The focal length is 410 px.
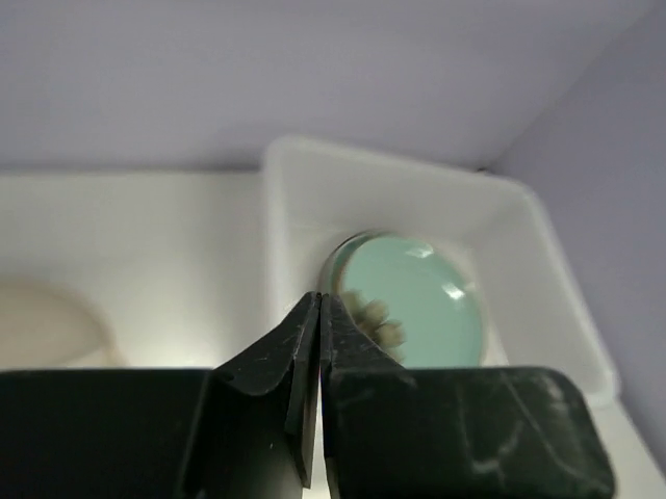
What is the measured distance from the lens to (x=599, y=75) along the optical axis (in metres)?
0.603

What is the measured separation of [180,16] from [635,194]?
0.628m

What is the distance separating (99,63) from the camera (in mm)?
368

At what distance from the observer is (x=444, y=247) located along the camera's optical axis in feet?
2.070

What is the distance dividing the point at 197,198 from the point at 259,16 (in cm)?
22.8

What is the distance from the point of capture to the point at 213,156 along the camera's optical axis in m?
0.525

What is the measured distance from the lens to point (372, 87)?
1.685 feet

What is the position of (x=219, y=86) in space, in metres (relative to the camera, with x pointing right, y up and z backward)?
(-0.125, 0.181, -0.434)

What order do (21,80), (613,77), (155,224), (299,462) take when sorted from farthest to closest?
(613,77), (155,224), (21,80), (299,462)

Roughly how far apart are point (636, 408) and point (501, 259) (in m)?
0.316

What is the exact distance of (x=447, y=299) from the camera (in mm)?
510

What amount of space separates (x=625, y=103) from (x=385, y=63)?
1.212 ft

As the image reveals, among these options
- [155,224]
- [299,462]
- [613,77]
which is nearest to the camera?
[299,462]

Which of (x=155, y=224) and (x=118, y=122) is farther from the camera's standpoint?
(x=155, y=224)

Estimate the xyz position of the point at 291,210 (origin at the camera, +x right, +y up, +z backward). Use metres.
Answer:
(-0.055, 0.057, -0.515)

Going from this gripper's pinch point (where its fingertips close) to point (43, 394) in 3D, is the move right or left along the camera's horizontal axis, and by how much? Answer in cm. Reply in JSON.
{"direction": "left", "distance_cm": 1.9}

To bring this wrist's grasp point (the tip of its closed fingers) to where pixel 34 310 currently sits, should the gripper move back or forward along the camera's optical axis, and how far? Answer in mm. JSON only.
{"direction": "forward", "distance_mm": 202}

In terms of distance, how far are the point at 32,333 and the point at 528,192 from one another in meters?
0.605

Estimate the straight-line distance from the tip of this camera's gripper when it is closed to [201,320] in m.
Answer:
0.322

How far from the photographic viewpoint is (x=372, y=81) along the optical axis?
0.503 meters

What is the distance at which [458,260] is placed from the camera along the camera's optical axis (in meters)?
0.627

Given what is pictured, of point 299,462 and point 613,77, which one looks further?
point 613,77

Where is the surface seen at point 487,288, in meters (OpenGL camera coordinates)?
(0.222, -0.048, -0.594)

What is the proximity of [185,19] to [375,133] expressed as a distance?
306mm

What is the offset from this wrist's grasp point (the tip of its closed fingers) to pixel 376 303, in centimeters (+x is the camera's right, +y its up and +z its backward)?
(5.2, -3.9, -32.1)

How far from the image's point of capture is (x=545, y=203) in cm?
70.3

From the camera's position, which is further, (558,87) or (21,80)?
(558,87)
